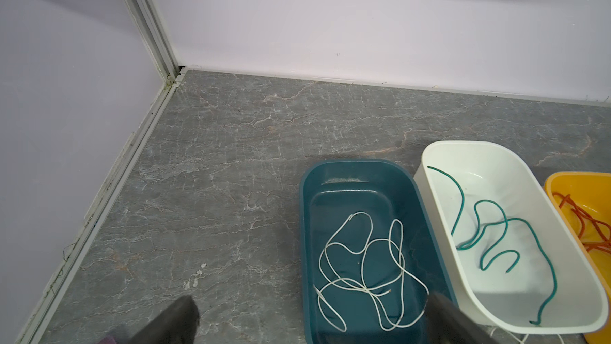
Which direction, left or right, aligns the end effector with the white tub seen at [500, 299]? I'm going with right.
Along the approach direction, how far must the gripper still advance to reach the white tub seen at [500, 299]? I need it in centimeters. 14.4cm in the pointing direction.
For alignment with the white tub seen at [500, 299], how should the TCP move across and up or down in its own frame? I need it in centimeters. It's 26.5cm to the right and 18.6cm down.
